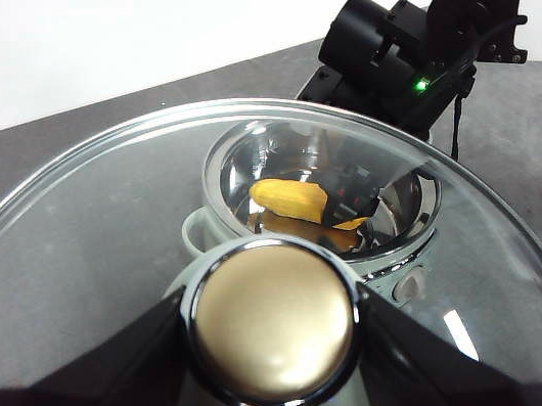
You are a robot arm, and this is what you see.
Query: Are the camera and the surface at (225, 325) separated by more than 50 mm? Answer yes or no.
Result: Yes
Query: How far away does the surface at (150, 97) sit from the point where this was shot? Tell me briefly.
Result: Close to 804 mm.
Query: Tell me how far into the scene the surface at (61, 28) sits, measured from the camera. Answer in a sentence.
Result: Its depth is about 682 mm.
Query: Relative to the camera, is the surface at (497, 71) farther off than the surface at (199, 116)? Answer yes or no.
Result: Yes
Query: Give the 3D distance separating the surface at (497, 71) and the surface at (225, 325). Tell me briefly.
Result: Around 921 mm, point to point.
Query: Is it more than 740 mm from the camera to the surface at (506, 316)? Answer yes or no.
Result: No
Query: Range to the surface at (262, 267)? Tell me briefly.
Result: Somewhere near 112 mm.
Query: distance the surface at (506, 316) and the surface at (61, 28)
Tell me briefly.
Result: Around 694 mm, point to point.
